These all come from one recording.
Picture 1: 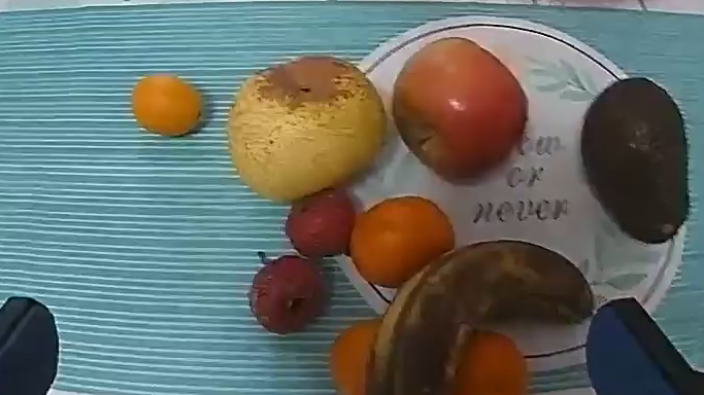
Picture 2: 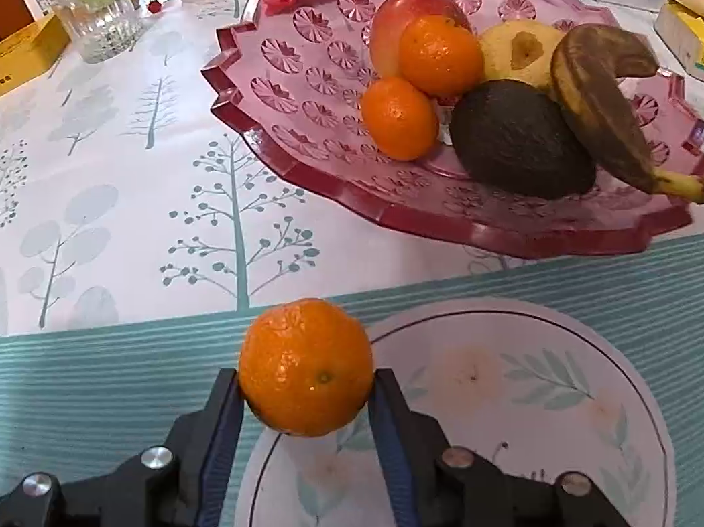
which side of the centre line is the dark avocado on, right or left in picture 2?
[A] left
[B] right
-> B
